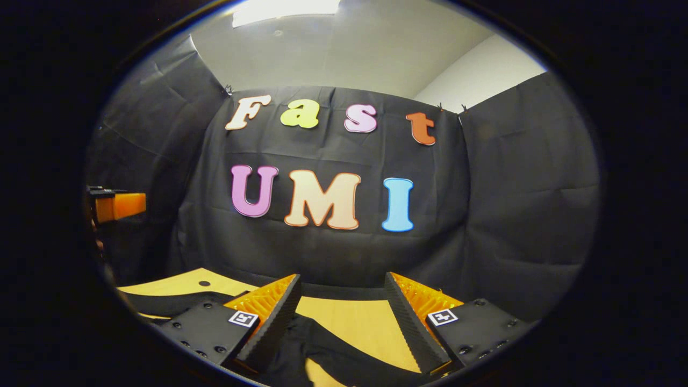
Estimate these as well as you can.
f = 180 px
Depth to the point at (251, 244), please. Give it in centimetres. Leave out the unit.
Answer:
81.0
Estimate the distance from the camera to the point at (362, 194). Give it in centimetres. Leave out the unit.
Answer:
85.3
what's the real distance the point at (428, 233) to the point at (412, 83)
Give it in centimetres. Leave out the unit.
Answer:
208.2
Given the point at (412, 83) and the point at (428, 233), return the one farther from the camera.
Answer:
point at (412, 83)
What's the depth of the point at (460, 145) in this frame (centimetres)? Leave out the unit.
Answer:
88.2
